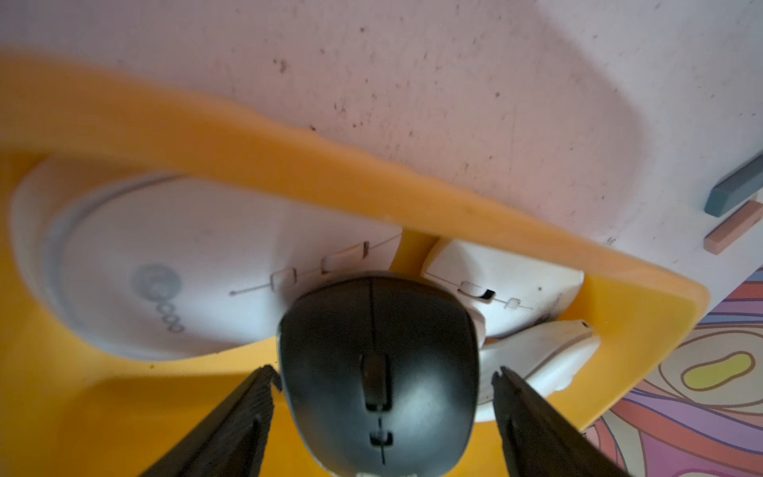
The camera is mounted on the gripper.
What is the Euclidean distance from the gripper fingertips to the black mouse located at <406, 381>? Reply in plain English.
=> The straight-line distance between the gripper tips and the black mouse located at <406, 381> is 0.9 in.
